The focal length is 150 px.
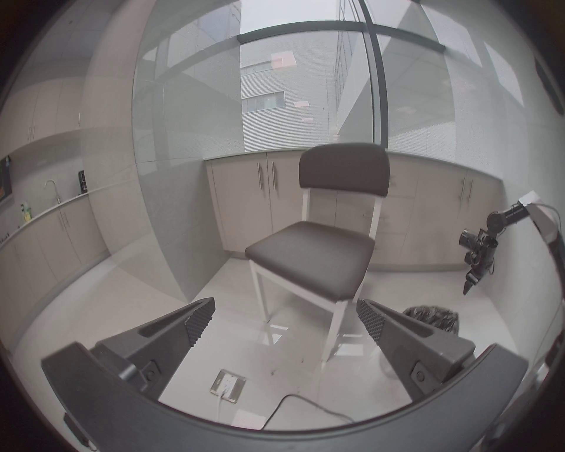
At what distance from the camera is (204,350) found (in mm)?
532

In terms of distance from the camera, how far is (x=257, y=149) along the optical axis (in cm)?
127.8

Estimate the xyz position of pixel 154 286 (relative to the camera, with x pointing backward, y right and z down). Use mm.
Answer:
(-839, -904, 429)

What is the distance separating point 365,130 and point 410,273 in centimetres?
113.5

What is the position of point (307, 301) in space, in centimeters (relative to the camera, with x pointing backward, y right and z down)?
(-80.0, 14.0, 42.4)

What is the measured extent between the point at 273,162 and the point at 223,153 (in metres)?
0.49

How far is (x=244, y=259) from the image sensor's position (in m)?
1.21

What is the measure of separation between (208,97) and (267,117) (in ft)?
1.78

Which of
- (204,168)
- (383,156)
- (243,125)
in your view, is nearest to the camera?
(383,156)

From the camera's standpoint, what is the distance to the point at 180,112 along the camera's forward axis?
591 mm

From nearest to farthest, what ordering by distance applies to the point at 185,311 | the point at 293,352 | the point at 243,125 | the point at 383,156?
the point at 185,311, the point at 383,156, the point at 293,352, the point at 243,125

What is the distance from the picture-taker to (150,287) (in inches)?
34.22

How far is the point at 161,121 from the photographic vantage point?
50.4cm

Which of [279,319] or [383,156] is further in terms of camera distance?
[279,319]

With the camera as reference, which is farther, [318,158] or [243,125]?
[243,125]

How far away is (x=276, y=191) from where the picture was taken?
847mm

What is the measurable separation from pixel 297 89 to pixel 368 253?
1328 mm

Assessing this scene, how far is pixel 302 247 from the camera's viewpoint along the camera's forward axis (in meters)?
0.50

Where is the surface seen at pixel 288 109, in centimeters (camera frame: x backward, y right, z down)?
(-107.1, 4.9, -96.9)

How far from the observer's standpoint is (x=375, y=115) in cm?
89.8

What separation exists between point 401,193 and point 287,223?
67.1cm

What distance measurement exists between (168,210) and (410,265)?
1536 mm

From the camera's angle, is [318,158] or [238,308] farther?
[238,308]
